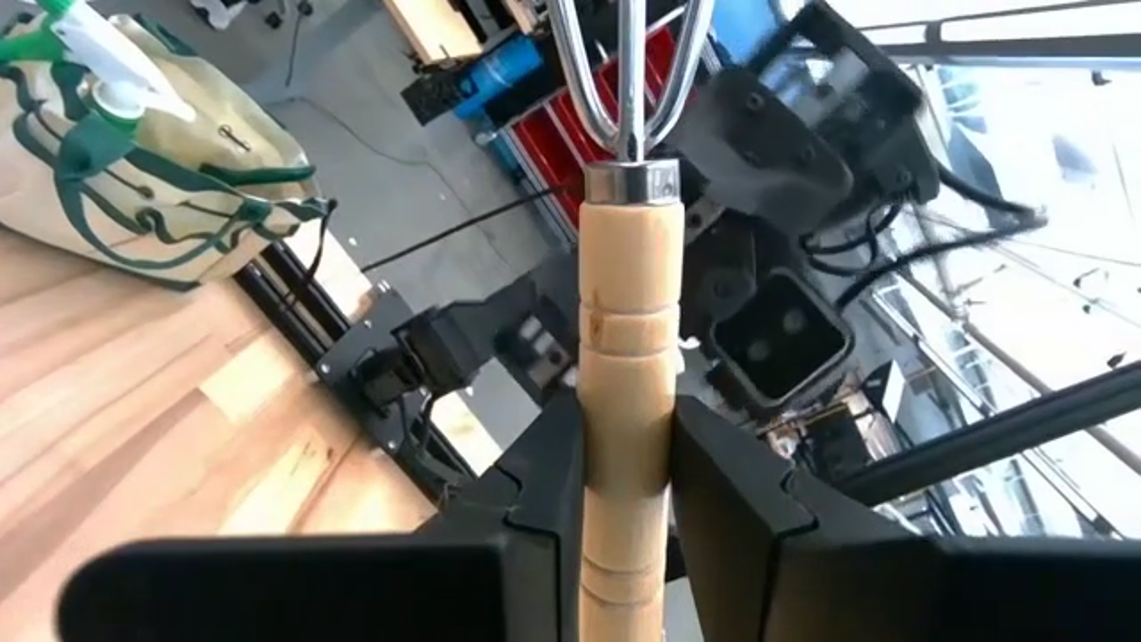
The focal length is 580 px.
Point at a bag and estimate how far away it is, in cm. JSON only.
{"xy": [141, 161], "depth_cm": 36.7}
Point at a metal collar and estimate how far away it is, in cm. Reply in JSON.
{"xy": [628, 179], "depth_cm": 8.9}
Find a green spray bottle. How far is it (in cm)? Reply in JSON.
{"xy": [90, 52], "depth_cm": 34.0}
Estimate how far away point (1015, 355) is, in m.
4.005
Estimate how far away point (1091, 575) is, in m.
0.035
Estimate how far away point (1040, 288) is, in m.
3.694
